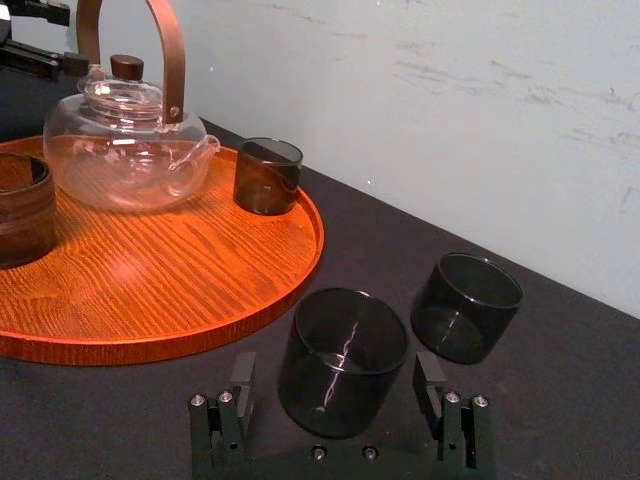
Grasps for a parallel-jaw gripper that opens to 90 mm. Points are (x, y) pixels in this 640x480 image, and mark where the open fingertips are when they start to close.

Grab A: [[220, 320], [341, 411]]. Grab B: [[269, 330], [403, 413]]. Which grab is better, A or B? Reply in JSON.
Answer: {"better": "B", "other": "finger_hits_object"}

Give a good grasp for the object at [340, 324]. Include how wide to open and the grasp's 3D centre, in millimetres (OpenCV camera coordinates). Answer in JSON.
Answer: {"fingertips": [[270, 333], [411, 391]], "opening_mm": 88, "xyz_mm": [10, 68, 231]}

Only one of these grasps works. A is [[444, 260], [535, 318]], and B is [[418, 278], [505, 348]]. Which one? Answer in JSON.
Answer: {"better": "B", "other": "slips"}

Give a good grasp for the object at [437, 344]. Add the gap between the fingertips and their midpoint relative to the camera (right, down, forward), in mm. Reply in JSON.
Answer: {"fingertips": [[415, 277], [519, 334]], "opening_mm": 86, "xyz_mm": [111, 45, 305]}

